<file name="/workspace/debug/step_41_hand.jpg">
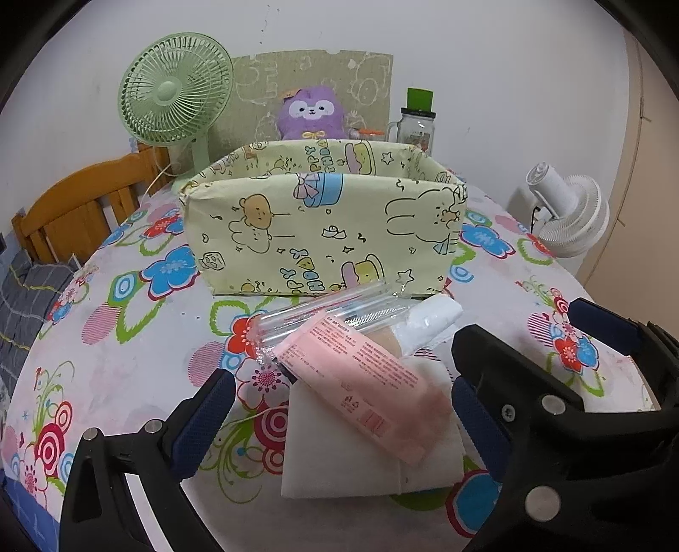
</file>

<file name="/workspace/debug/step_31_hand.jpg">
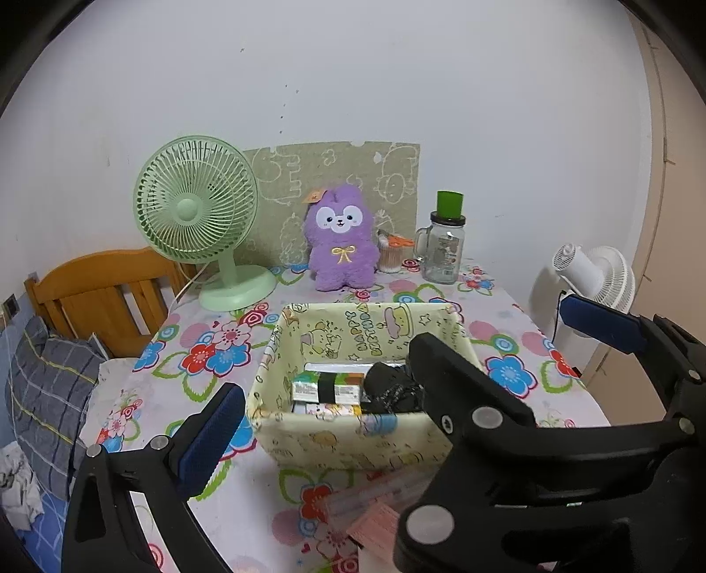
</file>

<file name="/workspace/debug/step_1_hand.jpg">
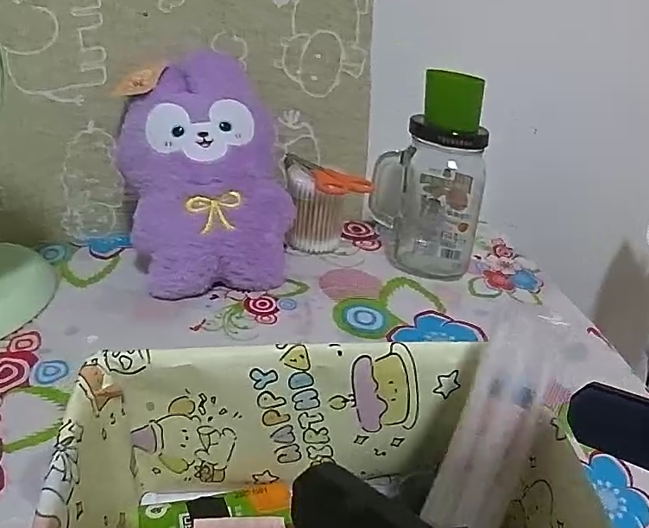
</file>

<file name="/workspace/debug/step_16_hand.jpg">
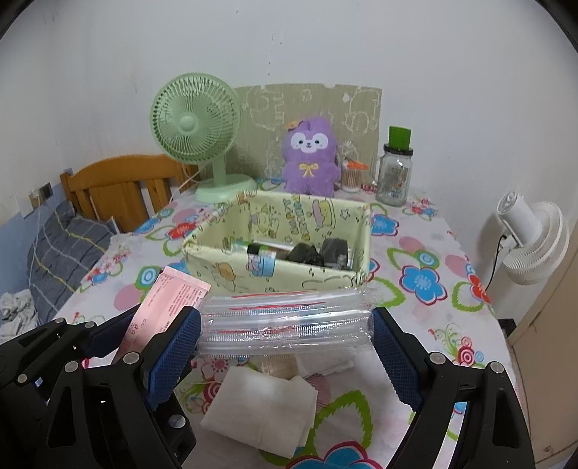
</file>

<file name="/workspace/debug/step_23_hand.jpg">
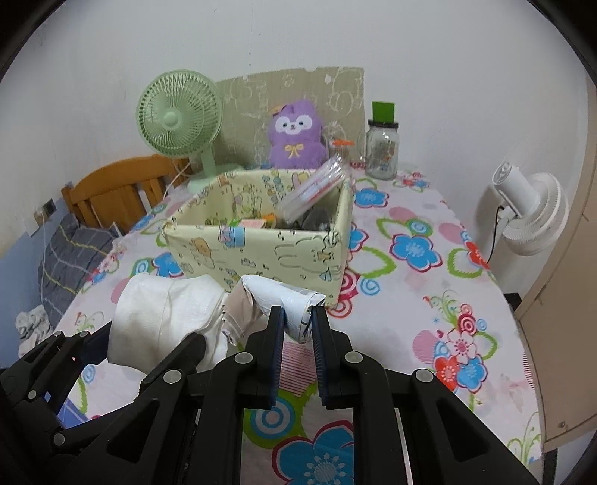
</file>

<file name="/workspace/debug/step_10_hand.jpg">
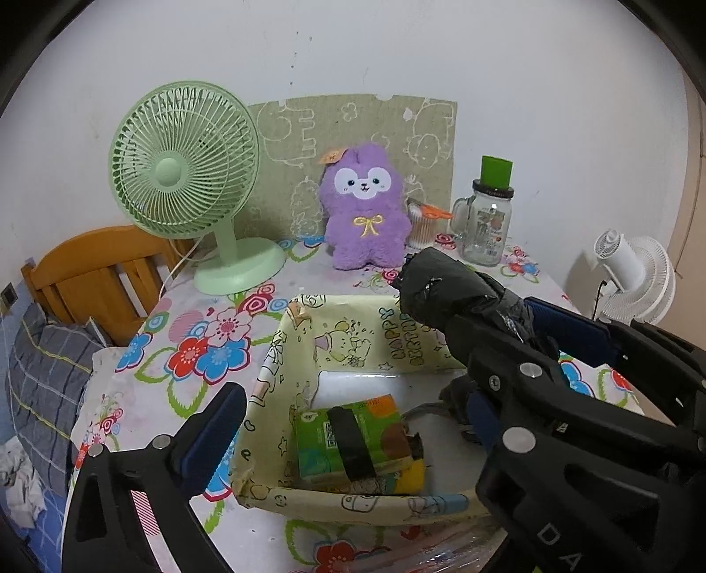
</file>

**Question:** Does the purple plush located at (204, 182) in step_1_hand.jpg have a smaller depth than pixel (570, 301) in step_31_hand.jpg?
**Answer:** nope

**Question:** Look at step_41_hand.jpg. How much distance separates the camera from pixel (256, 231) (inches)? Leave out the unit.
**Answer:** 6

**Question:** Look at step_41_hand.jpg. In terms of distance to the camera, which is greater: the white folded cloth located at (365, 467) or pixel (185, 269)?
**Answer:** pixel (185, 269)

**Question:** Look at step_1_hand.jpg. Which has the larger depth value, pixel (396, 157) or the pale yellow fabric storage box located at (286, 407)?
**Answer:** pixel (396, 157)

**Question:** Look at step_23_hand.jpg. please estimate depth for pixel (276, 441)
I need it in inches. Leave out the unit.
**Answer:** 6

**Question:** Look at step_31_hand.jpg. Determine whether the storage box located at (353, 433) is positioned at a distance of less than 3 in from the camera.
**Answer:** nope

